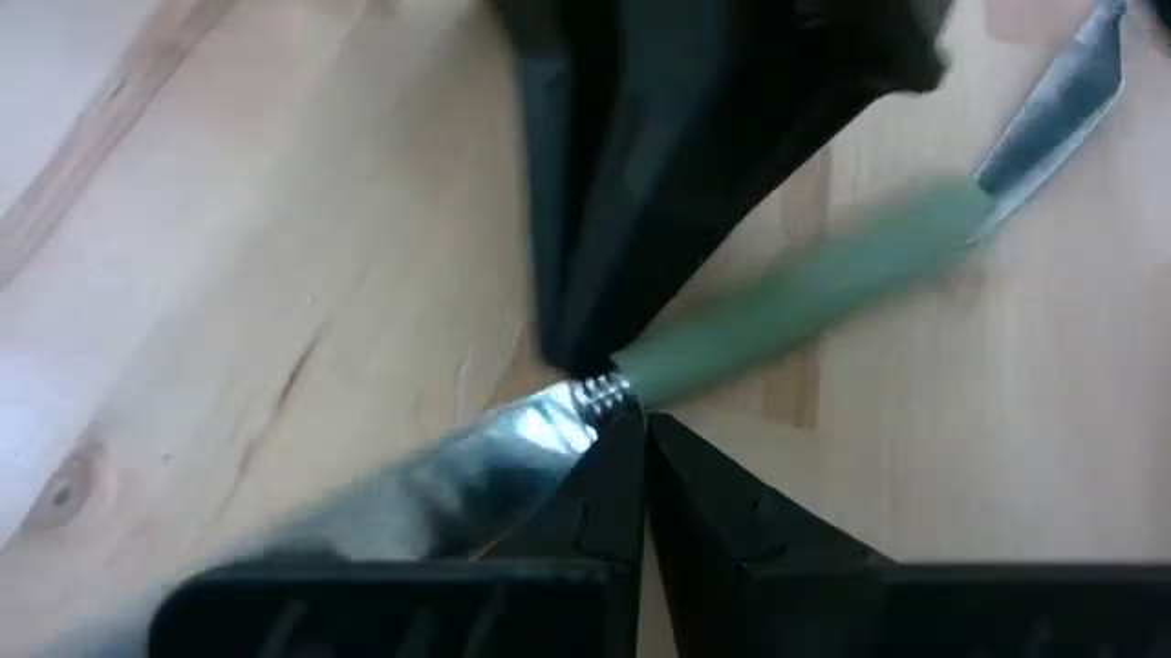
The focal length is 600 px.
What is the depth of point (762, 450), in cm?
10.7
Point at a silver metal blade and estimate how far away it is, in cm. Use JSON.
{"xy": [1074, 92], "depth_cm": 12.7}
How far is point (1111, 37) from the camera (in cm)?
13.0
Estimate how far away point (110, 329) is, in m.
0.09
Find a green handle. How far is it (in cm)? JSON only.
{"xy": [912, 240], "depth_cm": 11.7}
